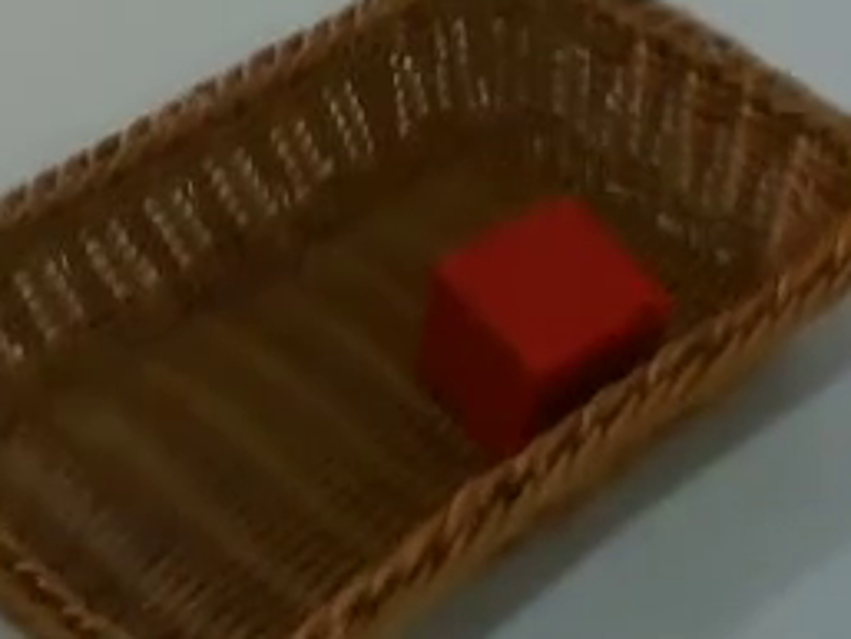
Q: Would the basket at pixel 134,395 slide through a gap that the red block at pixel 538,312 only barely fits through?
A: no
Q: If a list named the basket at pixel 134,395 as the bulky one and the red block at pixel 538,312 as the compact one, would the list contain an error?
A: no
